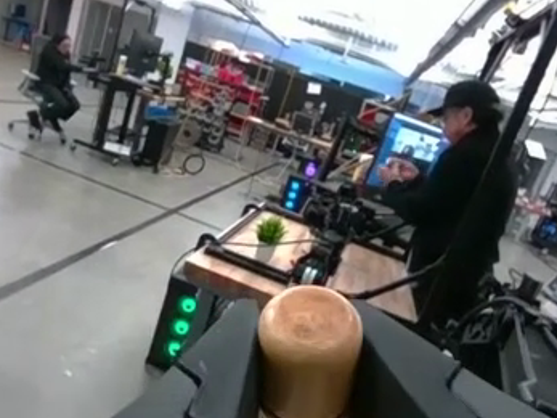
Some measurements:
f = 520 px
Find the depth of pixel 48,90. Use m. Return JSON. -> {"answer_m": 5.615}
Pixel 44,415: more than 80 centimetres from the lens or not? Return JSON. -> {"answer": true}
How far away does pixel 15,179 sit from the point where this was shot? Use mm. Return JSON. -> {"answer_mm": 4469}
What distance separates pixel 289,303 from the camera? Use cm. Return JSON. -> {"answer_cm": 8.9}
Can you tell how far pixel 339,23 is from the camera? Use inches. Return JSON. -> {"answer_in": 238.5}
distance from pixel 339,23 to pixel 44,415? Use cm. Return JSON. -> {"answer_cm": 528.7}
